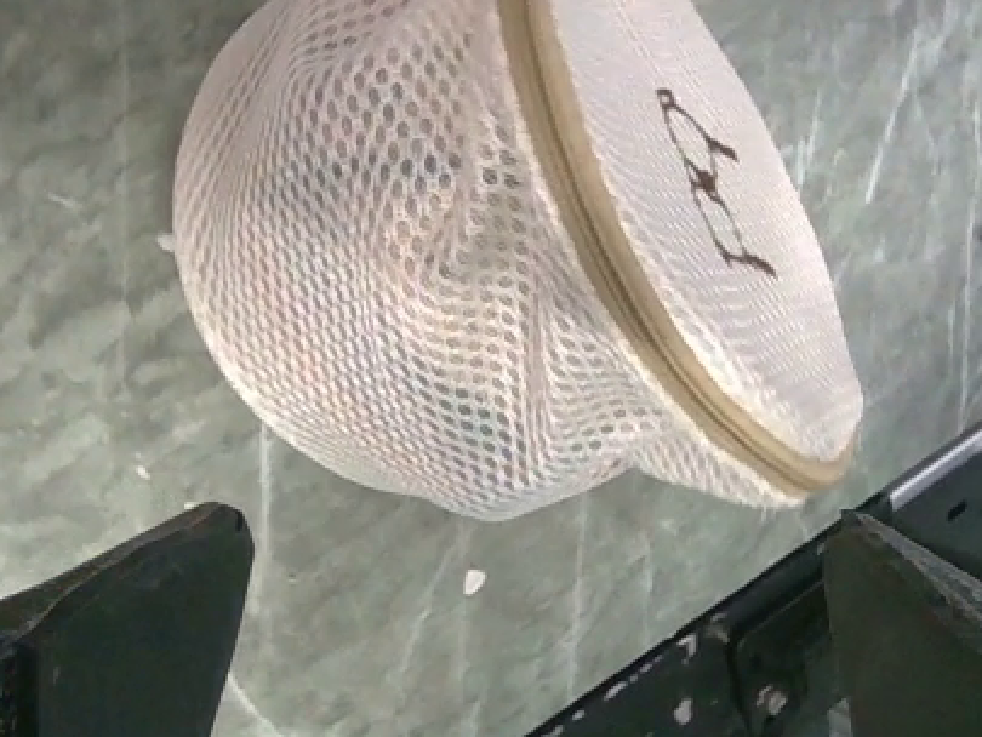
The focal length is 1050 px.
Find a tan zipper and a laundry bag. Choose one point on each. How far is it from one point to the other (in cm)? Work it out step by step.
Tan zipper: pixel (801, 476), depth ≈ 23.8 cm
Laundry bag: pixel (503, 265), depth ≈ 21.7 cm
Offset across the image ≈ 8.0 cm
Depth offset = 23.8 − 21.7 = 2.1 cm
Straight-line distance = √(offset across the image² + depth offset²) = √(8.0² + 2.1²) = 8.3 cm
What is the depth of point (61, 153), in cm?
28.3
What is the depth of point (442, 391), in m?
0.243
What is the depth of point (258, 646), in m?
0.341
